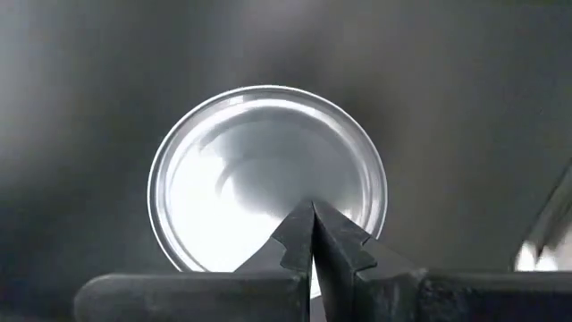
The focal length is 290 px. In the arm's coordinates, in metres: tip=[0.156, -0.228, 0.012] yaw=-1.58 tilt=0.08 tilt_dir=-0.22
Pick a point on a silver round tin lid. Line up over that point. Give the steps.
Silver round tin lid: at (266, 175)
Spot straight below the gripper: (308, 187)
Gap right in the image ≈ -0.019 m
Gap up in the image ≈ 0.006 m
Image right, in the arm's axes = (cos(yaw), sin(yaw)) = (cos(-1.58), sin(-1.58)) = (-0.009, -1.000)
Image up, in the arm's axes = (-sin(yaw), cos(yaw)) = (1.000, -0.009)
Move = gap right × image right + gap up × image up = -0.019 × (-0.009, -1.000) + 0.006 × (1.000, -0.009) = (0.006, 0.019) m
Target = tip + move = (0.156, -0.228) + (0.006, 0.019) = (0.162, -0.209) m
Distance to move = √(0.006² + 0.019²) = 0.01992 m
Lined up before moving (within 0.02 m)? 0.01992 < 0.02, so yes
